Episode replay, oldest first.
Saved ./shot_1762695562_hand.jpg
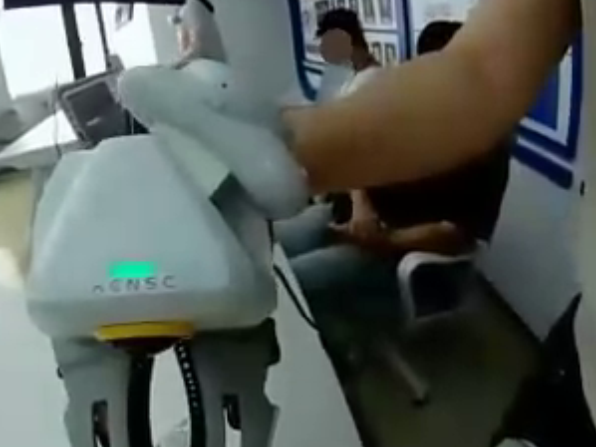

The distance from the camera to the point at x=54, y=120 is 2.60 m.
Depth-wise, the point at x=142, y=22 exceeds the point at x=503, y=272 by 2.08 m.
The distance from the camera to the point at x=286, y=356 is 0.55 m.
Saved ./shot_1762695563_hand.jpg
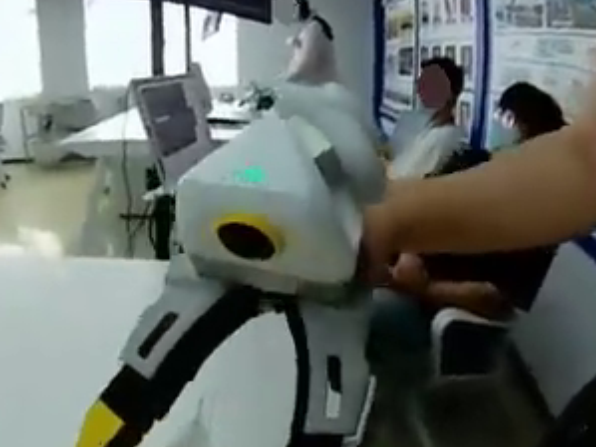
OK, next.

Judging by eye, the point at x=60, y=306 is 0.61 m from the camera.
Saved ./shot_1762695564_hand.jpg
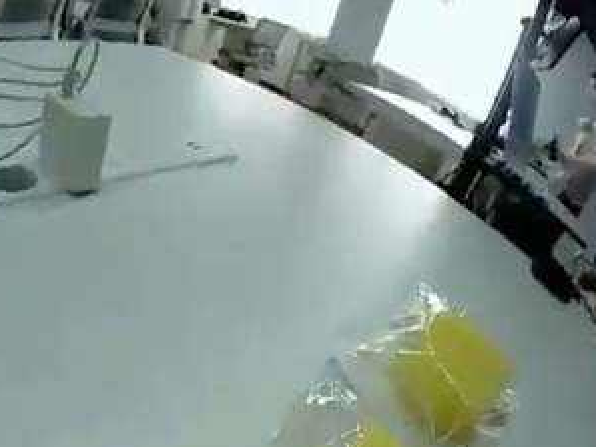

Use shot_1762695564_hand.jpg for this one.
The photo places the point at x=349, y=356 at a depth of 0.26 m.
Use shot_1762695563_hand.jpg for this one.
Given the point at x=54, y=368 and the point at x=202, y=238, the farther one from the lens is the point at x=54, y=368.
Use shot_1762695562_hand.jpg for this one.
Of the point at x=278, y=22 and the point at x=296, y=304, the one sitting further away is the point at x=278, y=22.
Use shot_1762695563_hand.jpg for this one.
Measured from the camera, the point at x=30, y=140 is 4.09 m away.
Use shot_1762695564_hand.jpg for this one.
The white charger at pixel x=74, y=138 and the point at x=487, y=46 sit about 4.92 m from each other.
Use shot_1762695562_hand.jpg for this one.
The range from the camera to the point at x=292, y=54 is 4.50 m.
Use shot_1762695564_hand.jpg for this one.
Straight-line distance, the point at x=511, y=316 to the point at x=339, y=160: 0.33 m.
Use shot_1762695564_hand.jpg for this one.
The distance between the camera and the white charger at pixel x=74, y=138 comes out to 0.26 m.
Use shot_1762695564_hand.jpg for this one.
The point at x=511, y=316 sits 0.45 m from the camera.
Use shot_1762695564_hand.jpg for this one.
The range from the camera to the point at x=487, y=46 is 4.12 m.
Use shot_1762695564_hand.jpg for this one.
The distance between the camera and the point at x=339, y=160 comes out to 0.64 m.
